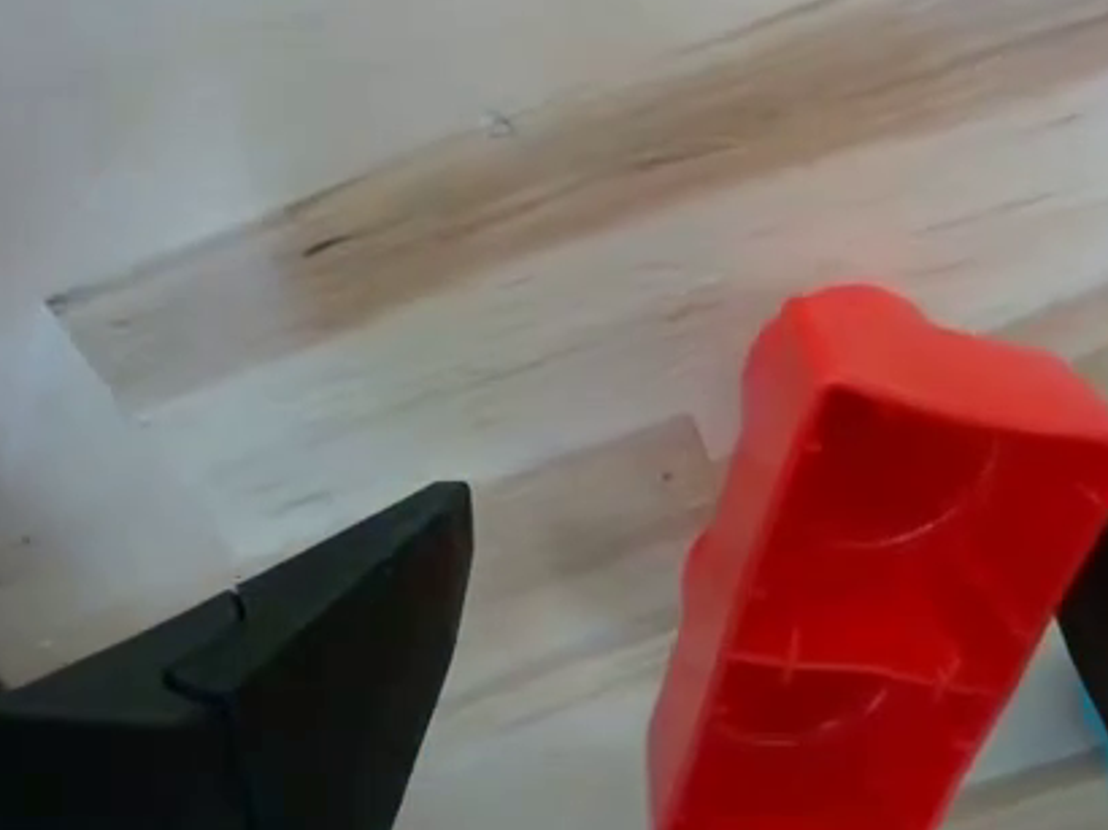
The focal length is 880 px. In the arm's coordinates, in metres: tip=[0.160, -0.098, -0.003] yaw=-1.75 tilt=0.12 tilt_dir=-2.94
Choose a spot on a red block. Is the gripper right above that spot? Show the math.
Red block: at (890, 571)
Going straight down, the gripper lands at: (761, 512)
Error right in the image ≈ 0.009 m
Error up in the image ≈ 0.011 m, ignoring height (the point only appears below the landing spot because of the viewpoint)
Image right, in the arm's axes = (cos(yaw), sin(yaw)) = (cos(-1.75), sin(-1.75)) = (-0.178, -0.984)
Image up, in the arm's axes = (-sin(yaw), cos(yaw)) = (0.984, -0.178)
Move = error right × image right + error up × image up = 0.009 × (-0.178, -0.984) + 0.011 × (0.984, -0.178) = (0.009, -0.011) m
Target = tip + move = (0.160, -0.098) + (0.009, -0.011) = (0.169, -0.109) m
Distance to move = √(0.009² + (-0.011)²) = 0.014 m
Lined up (within 0.02 m)? 0.014 < 0.02, so yes
